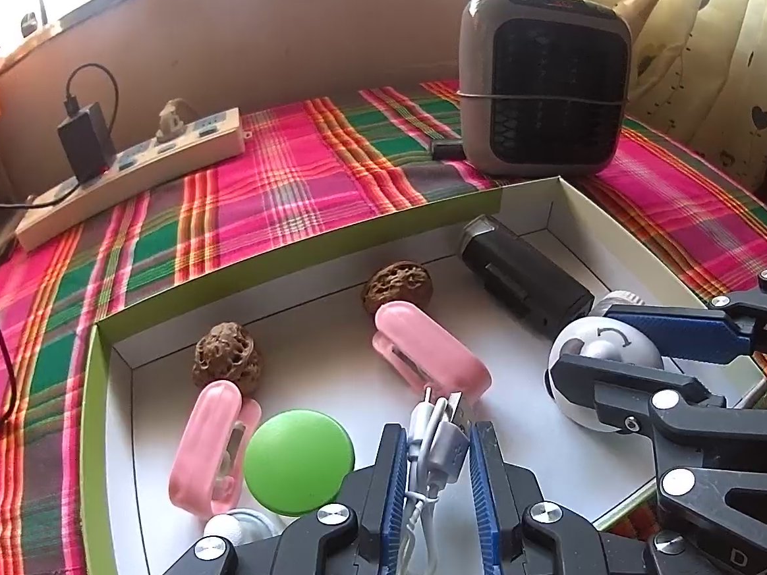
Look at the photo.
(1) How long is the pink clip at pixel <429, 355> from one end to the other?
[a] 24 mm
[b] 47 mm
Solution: b
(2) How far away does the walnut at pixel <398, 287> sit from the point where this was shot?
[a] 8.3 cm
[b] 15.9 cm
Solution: b
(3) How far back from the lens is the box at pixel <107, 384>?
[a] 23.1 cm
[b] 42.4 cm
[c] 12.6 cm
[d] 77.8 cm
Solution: c
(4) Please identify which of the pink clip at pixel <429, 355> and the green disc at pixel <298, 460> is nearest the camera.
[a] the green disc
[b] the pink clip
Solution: a
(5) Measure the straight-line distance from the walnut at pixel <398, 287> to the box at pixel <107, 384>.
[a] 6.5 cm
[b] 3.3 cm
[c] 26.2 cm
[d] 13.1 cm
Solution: d
